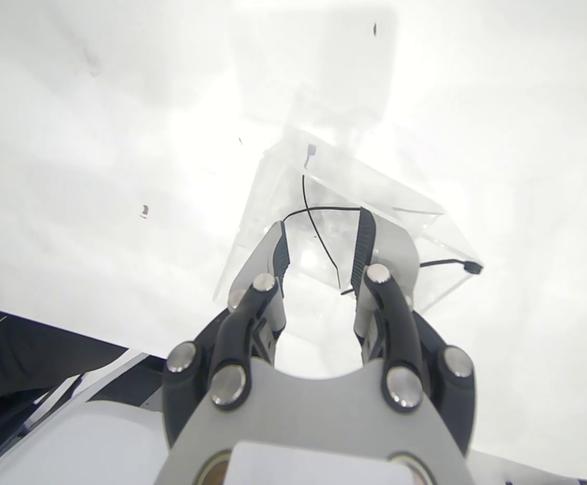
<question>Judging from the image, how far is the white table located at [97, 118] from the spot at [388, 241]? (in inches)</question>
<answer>Around 6.5 in.</answer>
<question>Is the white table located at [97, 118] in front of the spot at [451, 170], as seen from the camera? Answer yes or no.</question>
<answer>no</answer>
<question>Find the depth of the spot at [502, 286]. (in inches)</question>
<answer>Somewhere near 5.3 in.</answer>
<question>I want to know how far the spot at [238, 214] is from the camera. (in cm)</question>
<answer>It's roughly 15.0 cm from the lens.</answer>
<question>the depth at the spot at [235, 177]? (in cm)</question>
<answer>I'd say 13.5 cm.</answer>
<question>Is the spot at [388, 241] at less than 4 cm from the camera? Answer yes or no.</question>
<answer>no</answer>
